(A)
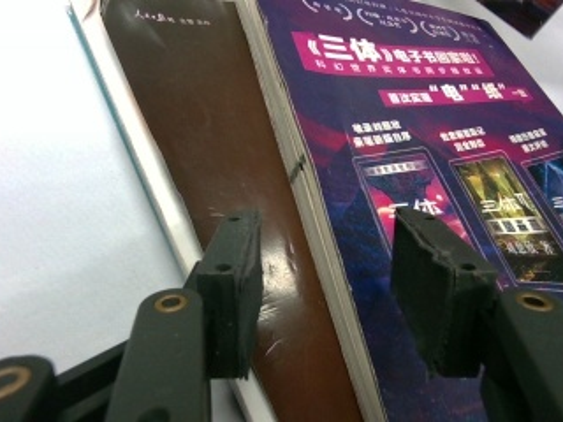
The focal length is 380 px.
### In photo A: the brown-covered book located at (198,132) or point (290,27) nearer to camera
brown-covered book located at (198,132)

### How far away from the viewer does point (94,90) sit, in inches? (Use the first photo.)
5.4

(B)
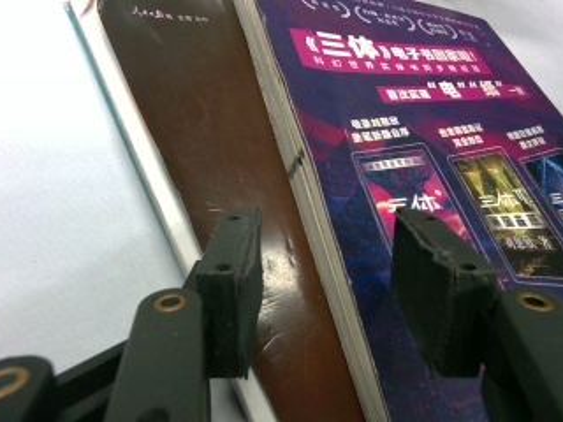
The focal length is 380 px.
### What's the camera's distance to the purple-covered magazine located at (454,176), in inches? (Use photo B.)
5.8

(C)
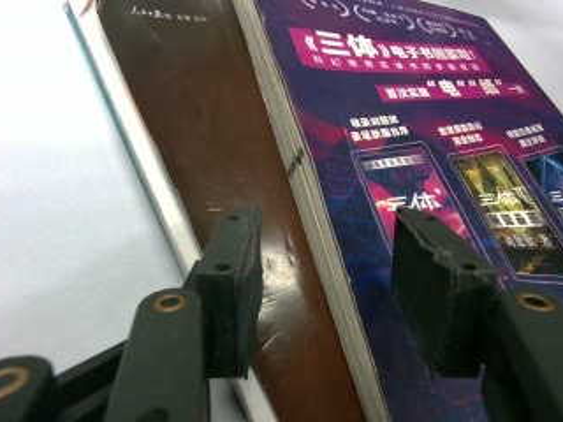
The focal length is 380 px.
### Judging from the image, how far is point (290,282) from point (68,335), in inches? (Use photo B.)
2.4

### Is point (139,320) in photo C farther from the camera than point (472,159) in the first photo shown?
no

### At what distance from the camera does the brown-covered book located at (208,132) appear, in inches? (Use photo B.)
5.4

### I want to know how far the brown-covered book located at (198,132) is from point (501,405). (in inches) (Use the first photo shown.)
4.6

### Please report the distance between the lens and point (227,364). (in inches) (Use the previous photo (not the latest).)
2.8

